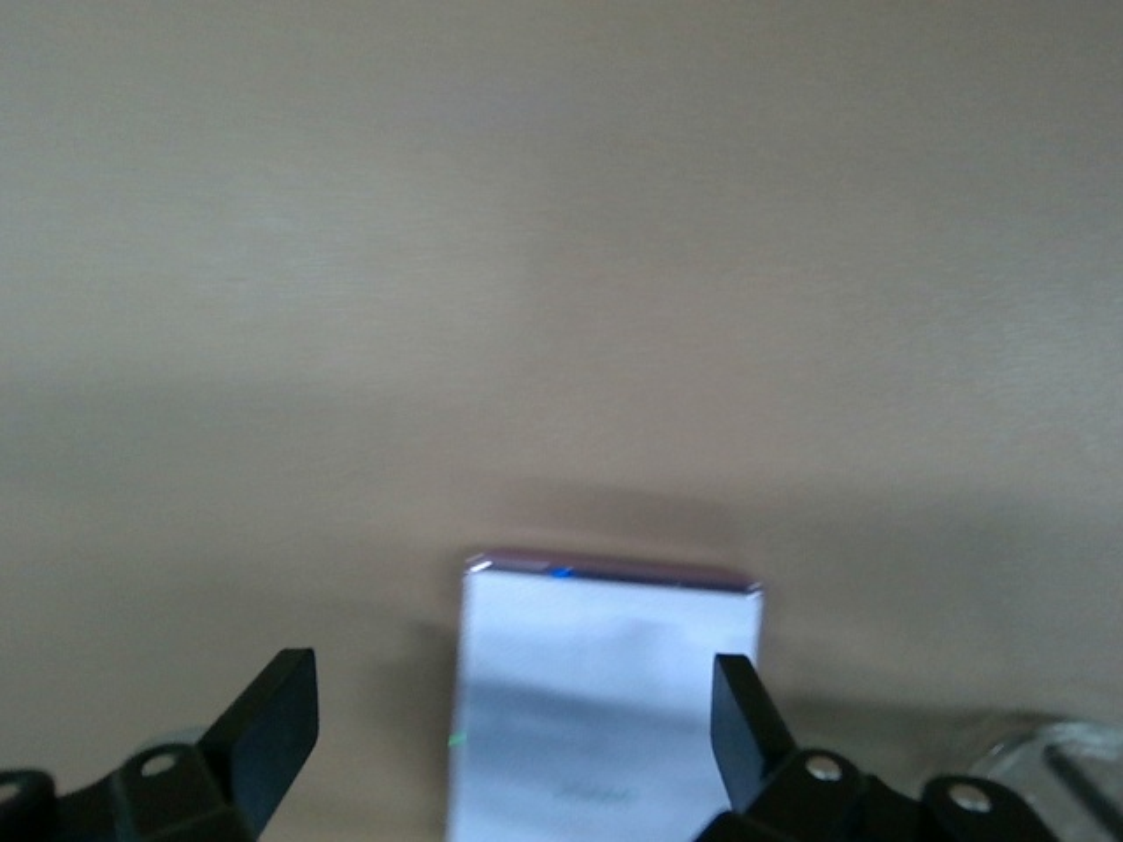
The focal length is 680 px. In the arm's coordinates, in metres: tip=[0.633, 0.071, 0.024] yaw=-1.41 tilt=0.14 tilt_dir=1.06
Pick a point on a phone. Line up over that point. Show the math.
Phone: at (579, 741)
Where the gripper would land: (529, 651)
Offset right in the picture ≈ 0.013 m
Offset up in the picture ≈ -0.023 m
Picture right, in the arm's axes = (cos(yaw), sin(yaw)) = (cos(-1.41), sin(-1.41)) = (0.160, -0.987)
Picture up, in the arm's axes = (-sin(yaw), cos(yaw)) = (0.987, 0.160)
Move = offset right · picture right + offset up · picture up = 0.013 · (0.160, -0.987) + (-0.023) · (0.987, 0.160) = (-0.021, -0.017) m
Target = tip + move = (0.633, 0.071) + (-0.021, -0.017) = (0.612, 0.054) m
Length of the move = √((-0.021)² + (-0.017)²) = 0.027 m
Lined up before moving (within 0.02 m)? 0.027 ≥ 0.02, so no
